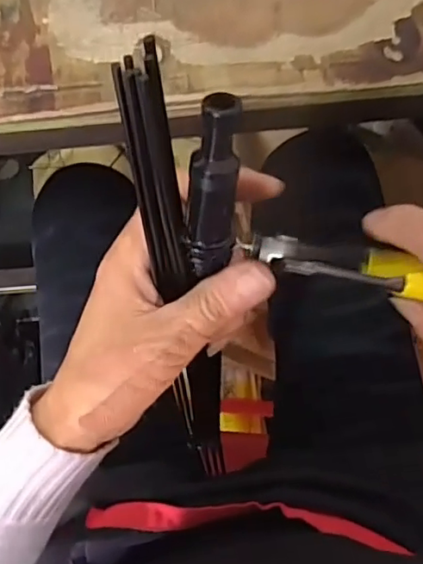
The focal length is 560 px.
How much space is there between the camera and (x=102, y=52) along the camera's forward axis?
0.41 metres

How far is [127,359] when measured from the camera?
241mm

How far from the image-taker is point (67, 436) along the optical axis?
25.2cm

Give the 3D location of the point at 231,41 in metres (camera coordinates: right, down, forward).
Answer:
(0.011, -0.166, 0.412)

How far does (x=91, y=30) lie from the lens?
0.41 m

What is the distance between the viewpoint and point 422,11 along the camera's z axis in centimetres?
41.5

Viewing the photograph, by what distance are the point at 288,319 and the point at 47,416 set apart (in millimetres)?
294

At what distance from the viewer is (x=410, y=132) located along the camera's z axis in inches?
44.84

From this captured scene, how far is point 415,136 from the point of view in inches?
44.92

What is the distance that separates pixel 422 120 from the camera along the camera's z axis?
1207mm

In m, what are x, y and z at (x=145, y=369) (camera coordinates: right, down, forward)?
(-0.030, 0.039, 0.238)

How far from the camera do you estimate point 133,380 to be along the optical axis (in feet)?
0.79

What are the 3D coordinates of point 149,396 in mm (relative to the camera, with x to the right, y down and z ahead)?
(-29, 52, 247)

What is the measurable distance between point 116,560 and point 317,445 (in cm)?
19.5
